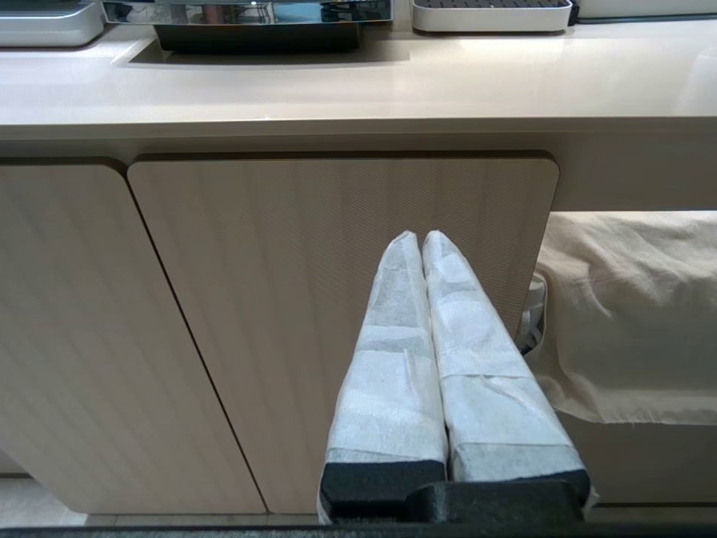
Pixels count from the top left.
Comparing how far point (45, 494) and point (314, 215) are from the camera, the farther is point (45, 494).
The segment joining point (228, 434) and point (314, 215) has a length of 0.477 m.
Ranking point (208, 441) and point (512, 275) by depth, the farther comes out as point (208, 441).
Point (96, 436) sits 0.826 m from the camera.
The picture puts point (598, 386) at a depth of 0.765 m.
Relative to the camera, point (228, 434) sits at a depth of 0.799 m.
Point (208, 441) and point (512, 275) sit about 0.584 m from each other.
